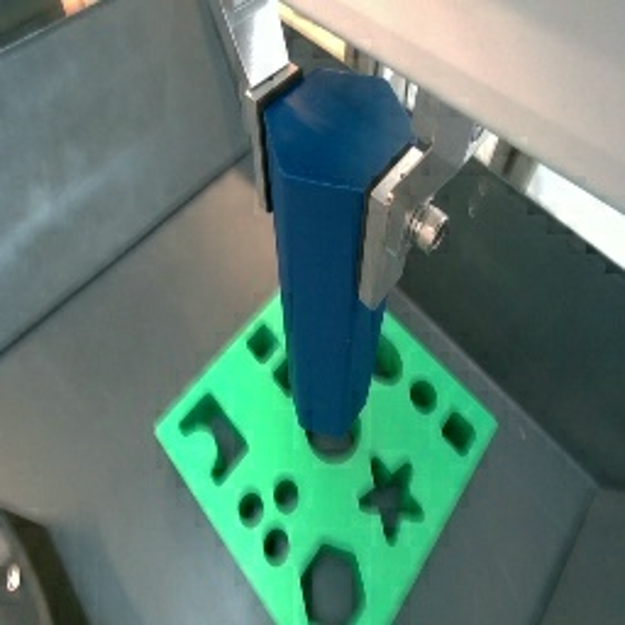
Prompt: Range to point <482, 174>? Round it.
Response: 33 cm

Prompt: Given 61 cm, is point <203, 501> nearer the camera than that? Write 1 for yes and 0 for no.
Response: 1

Prompt: How far back from the lens is point <20, 460>? Round it.
Response: 38 cm

Prompt: Find the distance between point <211, 411> and the camera. Round it.
Response: 38 cm

Prompt: Say the depth of point <423, 330>. Round it.
Response: 45 cm

Prompt: Camera distance of point <604, 469>? Round it.
Response: 37 cm

